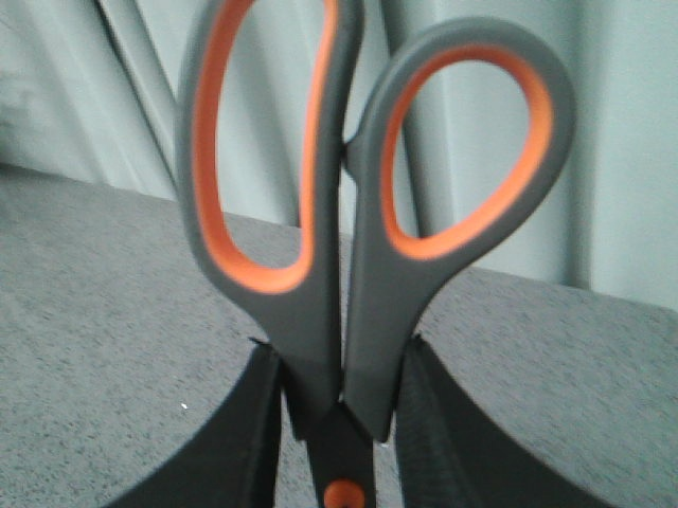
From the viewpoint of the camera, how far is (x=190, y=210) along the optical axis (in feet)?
0.38

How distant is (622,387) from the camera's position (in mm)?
360

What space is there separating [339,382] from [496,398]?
0.28 meters

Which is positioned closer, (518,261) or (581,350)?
(581,350)

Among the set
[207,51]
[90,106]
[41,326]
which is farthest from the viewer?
[90,106]

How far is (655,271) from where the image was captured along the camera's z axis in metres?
0.41

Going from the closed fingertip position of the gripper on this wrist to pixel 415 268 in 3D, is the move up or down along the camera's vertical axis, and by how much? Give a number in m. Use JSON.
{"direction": "up", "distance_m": 0.026}

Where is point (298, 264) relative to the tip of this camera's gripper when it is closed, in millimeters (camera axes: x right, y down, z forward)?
(-11, -27, 0)

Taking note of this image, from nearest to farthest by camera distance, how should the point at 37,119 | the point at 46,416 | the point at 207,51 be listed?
1. the point at 207,51
2. the point at 46,416
3. the point at 37,119

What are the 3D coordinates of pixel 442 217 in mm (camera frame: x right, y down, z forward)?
(96, -25, 503)

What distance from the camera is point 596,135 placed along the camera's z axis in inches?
15.09

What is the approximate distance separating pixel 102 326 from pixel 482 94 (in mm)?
406

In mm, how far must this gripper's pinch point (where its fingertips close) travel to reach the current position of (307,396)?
9

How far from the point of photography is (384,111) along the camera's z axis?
0.11 m

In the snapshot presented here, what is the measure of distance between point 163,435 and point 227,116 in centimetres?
31.0

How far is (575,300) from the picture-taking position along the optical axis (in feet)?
1.43

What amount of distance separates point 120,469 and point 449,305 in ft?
0.94

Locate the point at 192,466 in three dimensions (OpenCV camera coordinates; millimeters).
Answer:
(-20, 30, 70)

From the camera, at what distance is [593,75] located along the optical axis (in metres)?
0.37

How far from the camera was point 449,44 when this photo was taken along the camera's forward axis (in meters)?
0.11

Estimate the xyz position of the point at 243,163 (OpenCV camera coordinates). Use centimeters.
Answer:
(-10.9, -8.7, 56.9)

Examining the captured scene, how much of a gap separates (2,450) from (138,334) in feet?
0.44

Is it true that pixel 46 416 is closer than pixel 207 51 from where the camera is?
No

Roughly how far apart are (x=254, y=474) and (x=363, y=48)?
0.40 metres

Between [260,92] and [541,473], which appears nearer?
[541,473]

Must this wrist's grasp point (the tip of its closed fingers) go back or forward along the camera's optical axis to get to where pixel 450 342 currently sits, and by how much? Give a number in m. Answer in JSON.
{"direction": "forward", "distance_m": 0.302}

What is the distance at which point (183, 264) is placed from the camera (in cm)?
57.3
